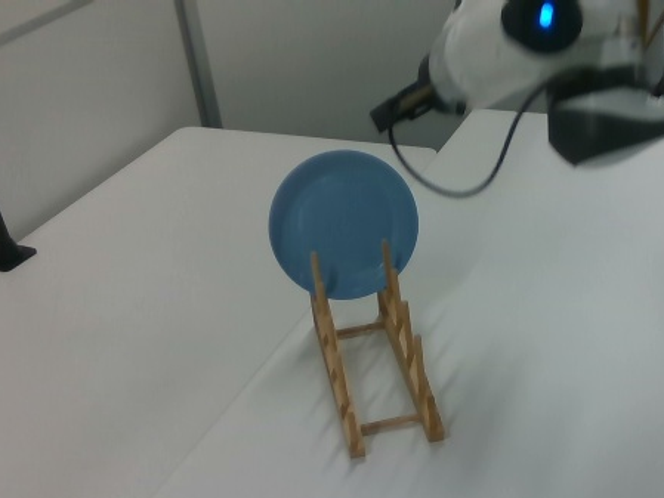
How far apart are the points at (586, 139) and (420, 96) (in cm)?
22.2
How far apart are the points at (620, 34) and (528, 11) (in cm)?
11.1
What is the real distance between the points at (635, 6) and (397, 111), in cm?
27.4
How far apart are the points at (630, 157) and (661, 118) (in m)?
0.047
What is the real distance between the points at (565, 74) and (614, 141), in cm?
7.9
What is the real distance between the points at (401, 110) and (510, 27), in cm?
23.7
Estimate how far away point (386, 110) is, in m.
1.003
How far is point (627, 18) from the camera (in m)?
0.840
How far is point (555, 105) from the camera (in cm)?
87.2
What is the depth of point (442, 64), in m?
0.894
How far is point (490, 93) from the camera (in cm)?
88.3
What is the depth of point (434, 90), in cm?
95.5
